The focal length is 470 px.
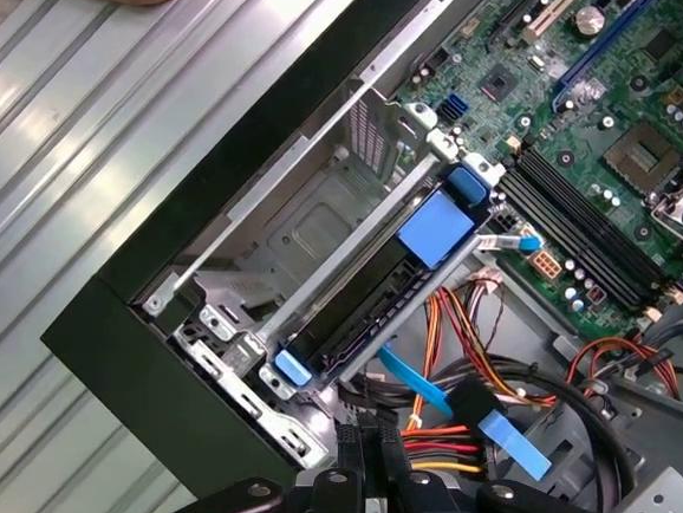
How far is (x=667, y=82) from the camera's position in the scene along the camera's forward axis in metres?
0.330

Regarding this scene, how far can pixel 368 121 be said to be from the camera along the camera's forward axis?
24.4 cm

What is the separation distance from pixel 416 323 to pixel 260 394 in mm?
165

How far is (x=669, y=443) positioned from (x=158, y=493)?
342mm

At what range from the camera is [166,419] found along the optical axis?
18.0 cm

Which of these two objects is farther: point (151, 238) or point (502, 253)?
point (502, 253)

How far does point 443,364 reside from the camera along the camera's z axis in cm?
33.5

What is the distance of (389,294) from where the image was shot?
7.83 inches

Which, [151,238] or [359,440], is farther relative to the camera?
[151,238]

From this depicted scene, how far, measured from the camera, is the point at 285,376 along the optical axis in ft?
0.639

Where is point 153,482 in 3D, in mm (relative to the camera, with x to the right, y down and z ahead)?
(-146, 175, 354)

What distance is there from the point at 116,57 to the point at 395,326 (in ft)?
1.046

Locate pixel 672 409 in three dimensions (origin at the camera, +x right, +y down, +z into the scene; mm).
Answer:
(175, 81, 244)

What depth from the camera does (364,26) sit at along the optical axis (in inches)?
7.15

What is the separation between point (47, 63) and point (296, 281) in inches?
10.40

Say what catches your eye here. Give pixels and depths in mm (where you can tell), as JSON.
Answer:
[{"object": "flat blue data cable", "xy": [411, 381]}, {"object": "disk", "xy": [368, 316], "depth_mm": 199}]

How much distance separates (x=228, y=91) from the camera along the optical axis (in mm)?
362

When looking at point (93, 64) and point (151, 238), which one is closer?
point (151, 238)
